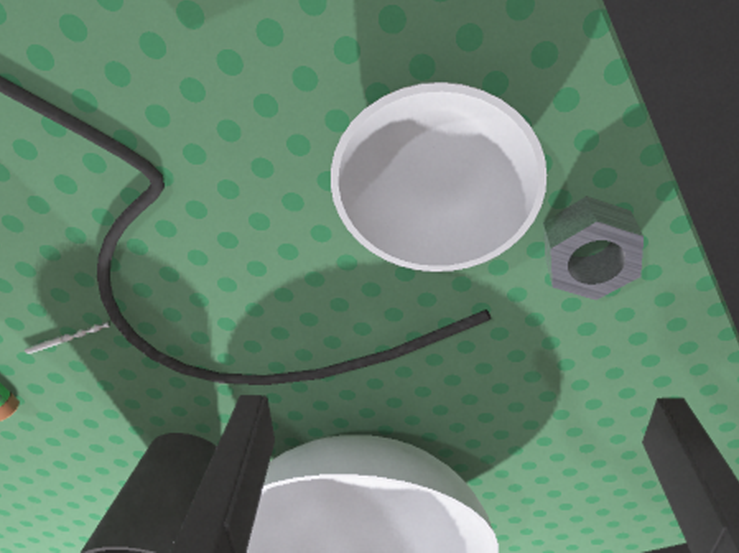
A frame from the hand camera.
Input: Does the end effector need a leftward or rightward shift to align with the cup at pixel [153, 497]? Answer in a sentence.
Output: The cup at pixel [153, 497] is positioned to the gripper's left.
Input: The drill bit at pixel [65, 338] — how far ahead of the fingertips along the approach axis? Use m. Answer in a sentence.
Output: The forward distance from the fingertips along the approach axis to the drill bit at pixel [65, 338] is 0.170m.
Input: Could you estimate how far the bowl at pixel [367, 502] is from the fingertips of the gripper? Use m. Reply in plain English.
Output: Straight-line range from the fingertips to the bowl at pixel [367, 502]: 0.342m.
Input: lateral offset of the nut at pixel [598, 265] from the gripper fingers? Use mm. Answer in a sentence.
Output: Seen from the wrist camera, the nut at pixel [598, 265] is offset from the fingertips by 79mm to the right.
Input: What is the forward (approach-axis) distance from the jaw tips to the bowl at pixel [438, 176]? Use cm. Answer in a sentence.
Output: Looking down the gripper's axis, the fingertips are behind the bowl at pixel [438, 176] by 15.0cm.
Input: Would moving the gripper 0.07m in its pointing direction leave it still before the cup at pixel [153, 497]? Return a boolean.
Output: true
